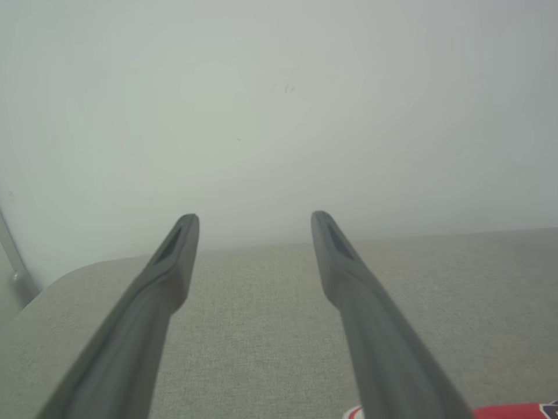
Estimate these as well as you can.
How far does the camera sit from the wall seen at (270, 116) (cm)? Roughly is fine. Just the number. -> 57
Along the optical axis, what's the offset from the point at (211, 338) to the point at (425, 159) (cm)? Roughly is fine. Just the number. -> 33
Assess if the point at (550, 113) is at a larger distance from the camera than the point at (193, 344). (Y/N) -> Y
does the point at (496, 141) exceed 100 cm in distance from the camera
(Y/N) -> N
What's the range from the camera to the point at (528, 113) (cm)? Roughly is fine. Just the number. -> 61
